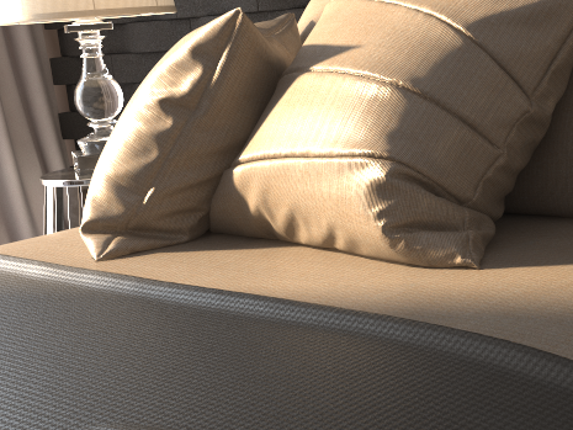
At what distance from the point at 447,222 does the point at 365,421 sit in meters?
0.61

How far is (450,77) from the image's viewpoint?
5.03 feet

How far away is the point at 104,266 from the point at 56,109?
2568mm

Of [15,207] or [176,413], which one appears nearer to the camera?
[176,413]

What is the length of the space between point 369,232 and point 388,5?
385 millimetres

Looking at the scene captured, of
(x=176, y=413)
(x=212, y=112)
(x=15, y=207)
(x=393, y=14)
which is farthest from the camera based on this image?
(x=15, y=207)

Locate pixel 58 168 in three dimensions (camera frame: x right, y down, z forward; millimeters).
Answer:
(-802, -168, 4158)

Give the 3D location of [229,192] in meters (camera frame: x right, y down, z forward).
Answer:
(-0.09, -0.04, 1.79)

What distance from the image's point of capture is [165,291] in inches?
55.9

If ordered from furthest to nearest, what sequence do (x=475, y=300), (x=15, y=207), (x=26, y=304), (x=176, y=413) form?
(x=15, y=207) > (x=26, y=304) > (x=475, y=300) > (x=176, y=413)

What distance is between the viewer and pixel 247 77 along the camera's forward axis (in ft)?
5.82

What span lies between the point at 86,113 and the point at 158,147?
129 cm

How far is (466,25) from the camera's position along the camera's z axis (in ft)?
5.09

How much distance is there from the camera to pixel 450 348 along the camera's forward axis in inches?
41.6

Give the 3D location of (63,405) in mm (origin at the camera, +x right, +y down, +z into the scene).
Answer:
(-202, 177, 1066)

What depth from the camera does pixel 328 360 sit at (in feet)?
3.53

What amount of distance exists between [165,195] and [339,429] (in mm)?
967

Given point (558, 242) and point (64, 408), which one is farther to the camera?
point (558, 242)

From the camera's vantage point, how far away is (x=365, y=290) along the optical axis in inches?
55.2

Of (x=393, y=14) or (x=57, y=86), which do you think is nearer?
(x=393, y=14)

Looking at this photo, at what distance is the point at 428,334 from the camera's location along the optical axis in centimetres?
109

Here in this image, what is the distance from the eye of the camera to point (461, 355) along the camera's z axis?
1040 millimetres

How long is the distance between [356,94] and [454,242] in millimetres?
273
